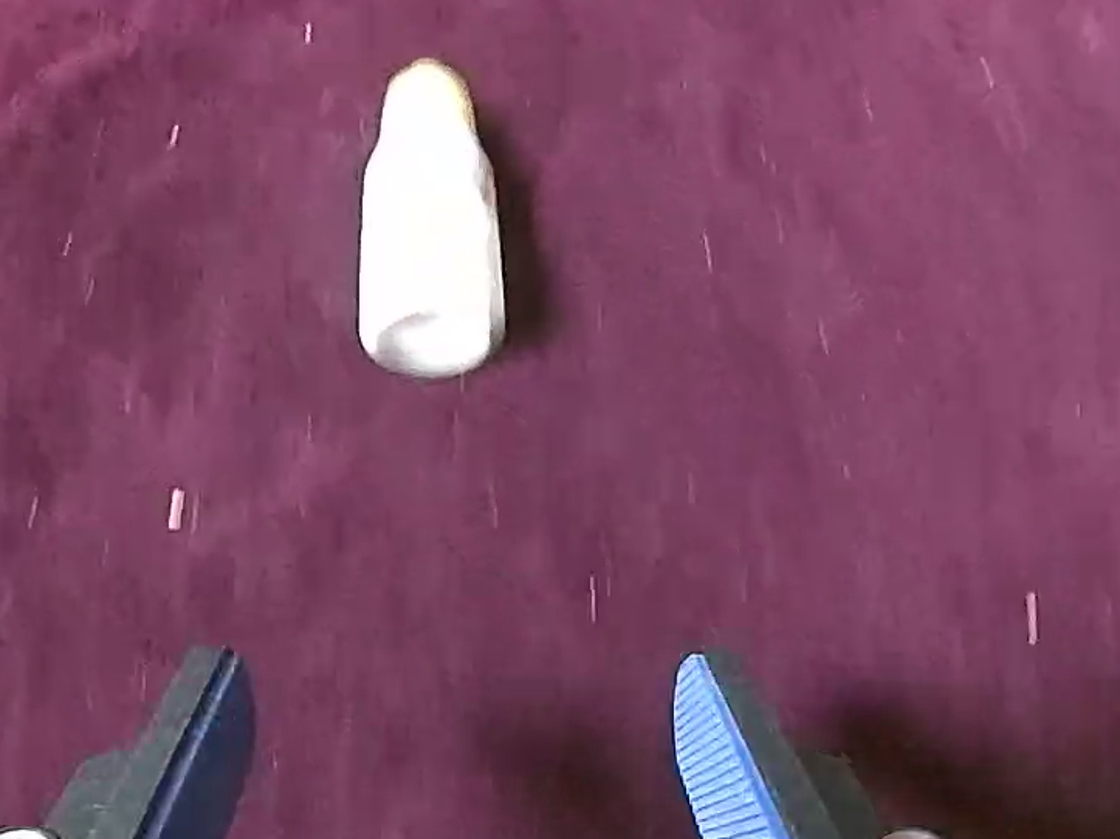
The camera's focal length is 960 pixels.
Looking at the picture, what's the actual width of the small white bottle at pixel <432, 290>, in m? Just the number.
0.026
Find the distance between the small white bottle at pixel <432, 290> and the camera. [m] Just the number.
0.172
